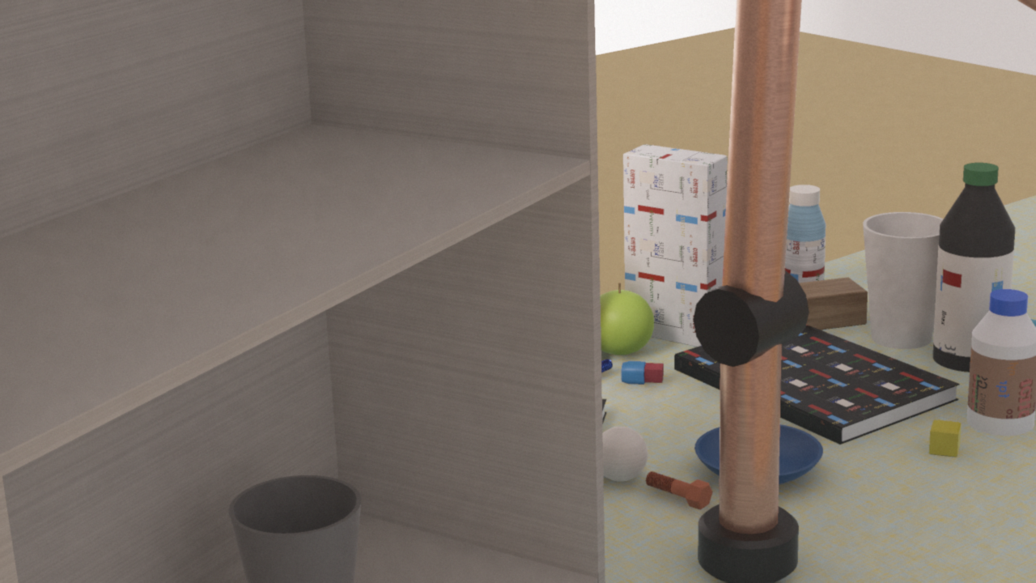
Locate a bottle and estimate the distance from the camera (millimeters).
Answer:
(1003, 368), 1387 millimeters

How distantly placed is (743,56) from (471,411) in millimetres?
318

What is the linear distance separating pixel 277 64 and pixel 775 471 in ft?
1.451

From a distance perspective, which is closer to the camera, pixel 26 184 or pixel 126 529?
pixel 26 184

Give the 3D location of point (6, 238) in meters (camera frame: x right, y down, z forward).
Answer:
(-0.291, -0.030, 0.970)

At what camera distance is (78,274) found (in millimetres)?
906

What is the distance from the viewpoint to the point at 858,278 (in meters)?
1.777

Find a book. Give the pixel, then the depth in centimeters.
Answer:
[838, 385], 147.7 centimeters

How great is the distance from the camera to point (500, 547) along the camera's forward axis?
1227 mm

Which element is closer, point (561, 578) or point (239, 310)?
point (239, 310)

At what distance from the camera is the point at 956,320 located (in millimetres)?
1524

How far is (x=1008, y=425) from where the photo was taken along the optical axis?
55.26 inches

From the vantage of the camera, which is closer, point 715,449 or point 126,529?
point 126,529

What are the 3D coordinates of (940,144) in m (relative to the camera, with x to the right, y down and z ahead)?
(1.416, -0.492, 5.707)

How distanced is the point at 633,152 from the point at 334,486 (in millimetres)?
576

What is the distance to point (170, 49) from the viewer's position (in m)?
1.065

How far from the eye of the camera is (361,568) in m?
1.212

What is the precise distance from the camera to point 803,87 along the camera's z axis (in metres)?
6.552

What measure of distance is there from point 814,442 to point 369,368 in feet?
1.216
